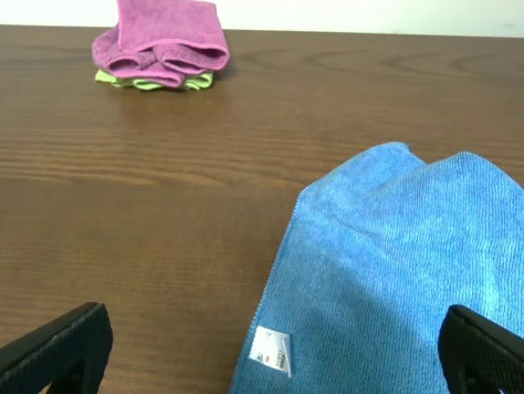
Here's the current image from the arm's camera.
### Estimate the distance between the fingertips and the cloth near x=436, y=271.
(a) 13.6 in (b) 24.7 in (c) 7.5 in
(c) 7.5 in

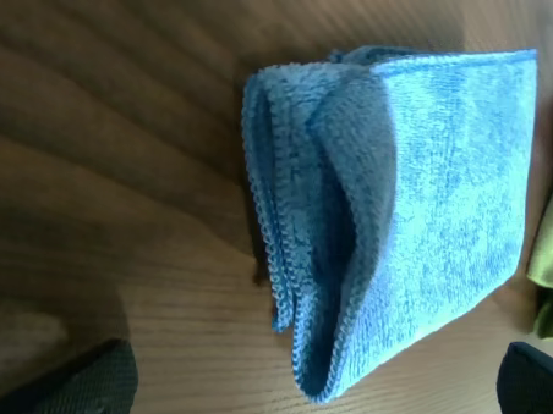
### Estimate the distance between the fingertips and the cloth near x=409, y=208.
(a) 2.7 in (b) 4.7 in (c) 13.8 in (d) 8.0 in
(a) 2.7 in

